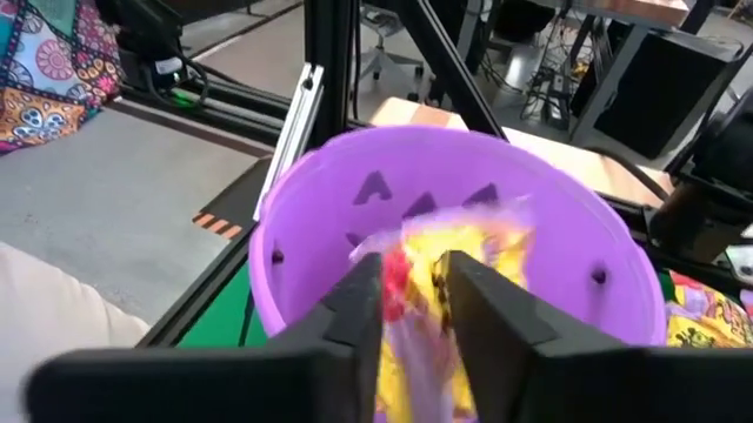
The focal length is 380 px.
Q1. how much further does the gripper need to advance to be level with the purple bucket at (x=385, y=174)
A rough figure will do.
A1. About 14 centimetres.

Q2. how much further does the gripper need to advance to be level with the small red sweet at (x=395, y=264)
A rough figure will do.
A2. About 1 centimetre.

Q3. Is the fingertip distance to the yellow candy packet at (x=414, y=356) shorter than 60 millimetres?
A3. Yes.

